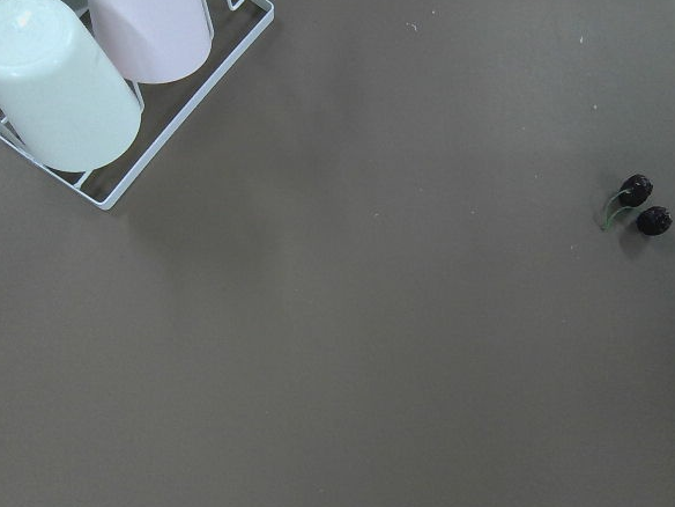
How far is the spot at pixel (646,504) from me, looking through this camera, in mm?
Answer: 416 mm
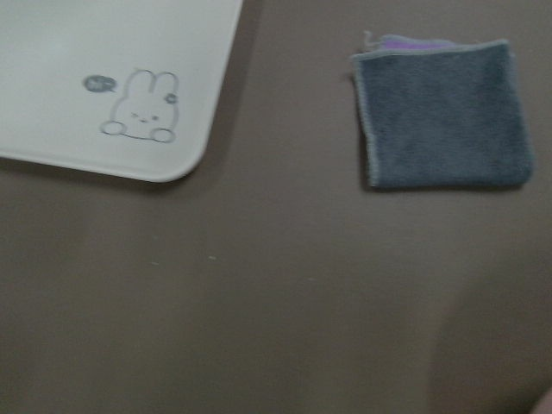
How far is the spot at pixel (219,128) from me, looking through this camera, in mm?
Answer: 322 mm
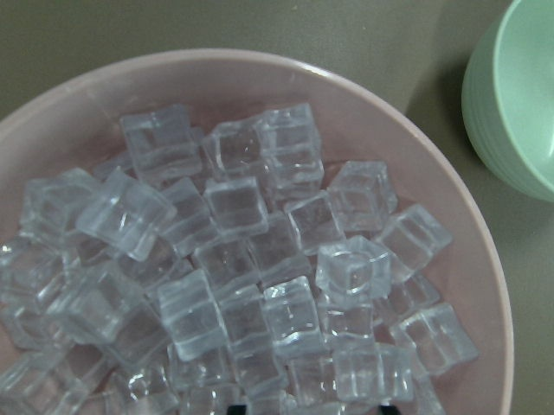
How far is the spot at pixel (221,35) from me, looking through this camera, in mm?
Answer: 231 mm
